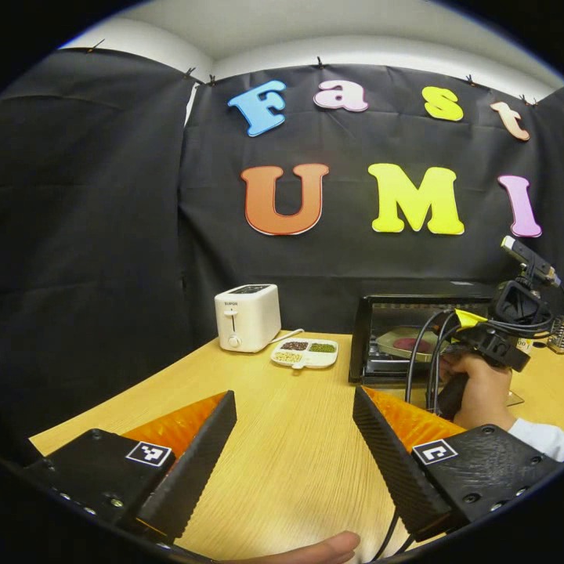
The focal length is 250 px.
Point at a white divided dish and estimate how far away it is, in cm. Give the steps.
Position in the image: (294, 355)
Opposite edges: (270, 353), (337, 353)
Size in the image = 337 - 270 = 67 px
Physical size ≈ 15.1 cm
Depth = focal length × physical size / size in the image = 250 × 15.1 / 67 = 56.3 cm
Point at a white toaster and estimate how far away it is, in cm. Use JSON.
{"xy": [248, 319], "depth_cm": 56.8}
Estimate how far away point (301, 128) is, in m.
0.747
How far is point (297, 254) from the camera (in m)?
0.801
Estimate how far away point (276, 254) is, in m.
0.815
